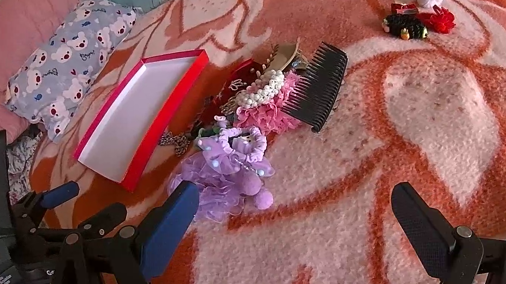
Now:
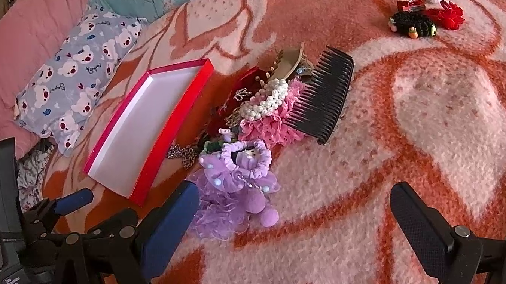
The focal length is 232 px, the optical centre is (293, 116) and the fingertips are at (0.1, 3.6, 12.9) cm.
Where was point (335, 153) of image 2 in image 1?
[328, 141]
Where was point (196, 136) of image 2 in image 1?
[189, 124]
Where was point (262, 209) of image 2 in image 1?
[257, 192]
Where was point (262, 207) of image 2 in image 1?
[257, 189]
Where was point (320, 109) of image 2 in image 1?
[314, 100]
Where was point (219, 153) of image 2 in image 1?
[216, 137]
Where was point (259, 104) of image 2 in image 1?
[256, 92]
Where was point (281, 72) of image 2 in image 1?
[277, 64]
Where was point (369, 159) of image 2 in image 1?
[360, 147]
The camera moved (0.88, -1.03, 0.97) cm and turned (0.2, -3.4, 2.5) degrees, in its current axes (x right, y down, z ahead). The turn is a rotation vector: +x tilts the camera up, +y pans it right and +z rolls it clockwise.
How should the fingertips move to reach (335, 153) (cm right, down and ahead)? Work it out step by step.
Match in image 1: (328, 141)
Lens distortion: too large to triangulate
Depth by eye: about 20.1 cm
Right of the camera = (x - centre x) * depth / focal length = (335 - 293) * 20.1 / 232 = 3.6 cm
Down from the camera = (y - centre y) * depth / focal length = (153 - 116) * 20.1 / 232 = 3.2 cm
Offset = (right, down, depth) - fingertips = (3.6, 3.2, 20.1) - (0.1, 3.6, 12.9) = (3.5, -0.4, 7.2) cm
Would closing now pinch that exact spot? no
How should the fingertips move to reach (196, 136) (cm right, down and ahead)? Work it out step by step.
Match in image 1: (189, 124)
Lens distortion: too large to triangulate
Depth by eye: about 33.2 cm
Right of the camera: about -14.9 cm
Down from the camera: about 3.2 cm
Offset = (right, down, depth) - fingertips = (-14.9, 3.2, 33.2) - (0.1, 3.6, 12.9) = (-15.0, -0.4, 20.3) cm
Would closing now pinch that exact spot? no
